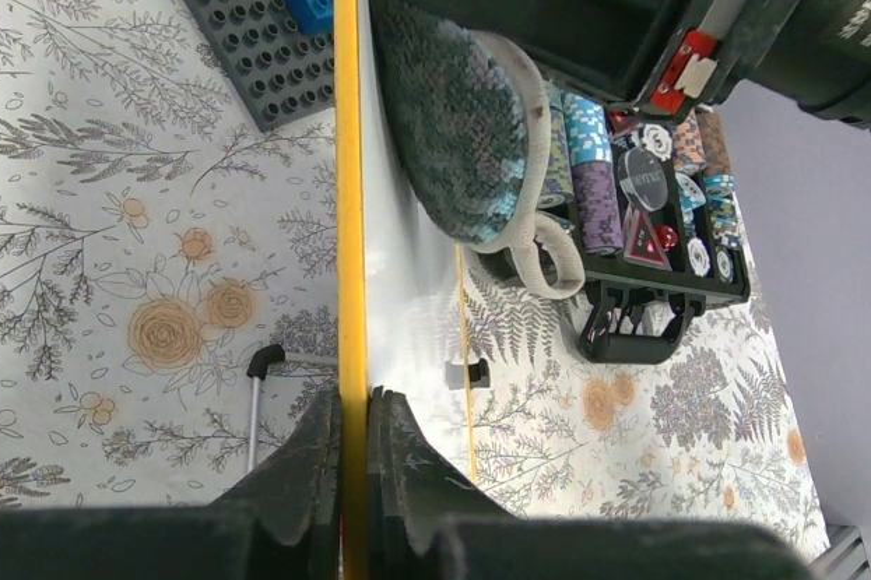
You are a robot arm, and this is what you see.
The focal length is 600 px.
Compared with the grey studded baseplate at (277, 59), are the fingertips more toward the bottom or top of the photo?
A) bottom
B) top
A
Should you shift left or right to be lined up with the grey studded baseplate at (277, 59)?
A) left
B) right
A
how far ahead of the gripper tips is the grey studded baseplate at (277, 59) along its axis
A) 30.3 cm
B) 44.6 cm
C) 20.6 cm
A
